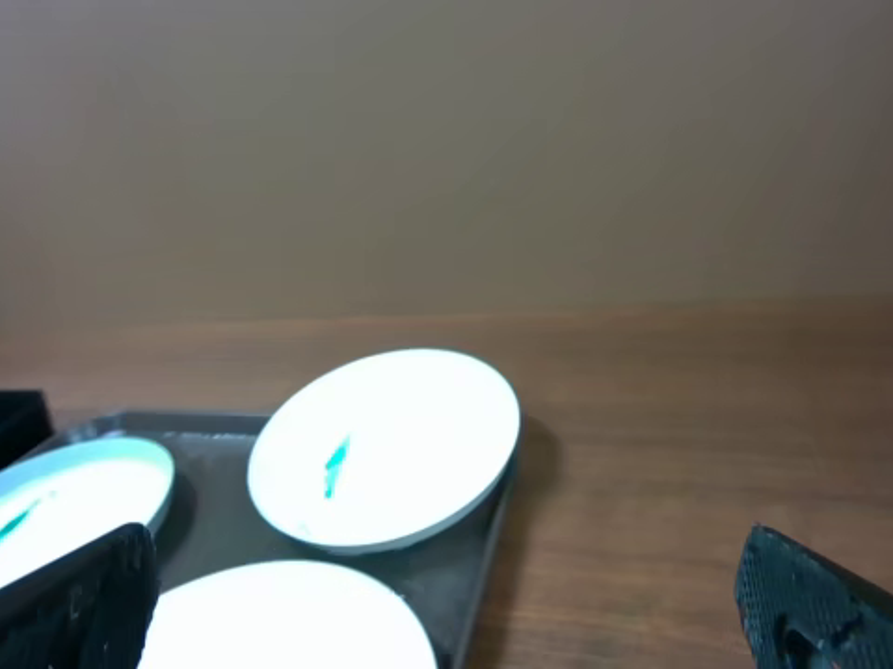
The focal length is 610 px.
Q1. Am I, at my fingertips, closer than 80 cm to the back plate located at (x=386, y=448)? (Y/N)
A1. Y

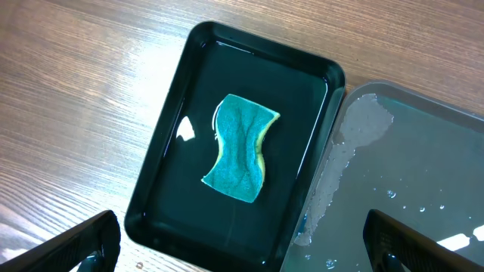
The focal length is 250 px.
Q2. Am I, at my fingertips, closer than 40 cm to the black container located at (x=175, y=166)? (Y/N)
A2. Y

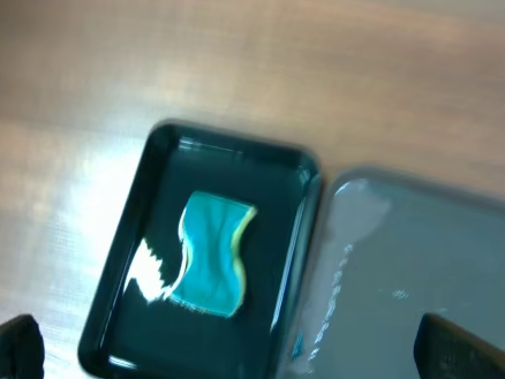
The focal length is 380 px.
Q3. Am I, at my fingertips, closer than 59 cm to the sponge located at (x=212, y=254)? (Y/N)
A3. Y

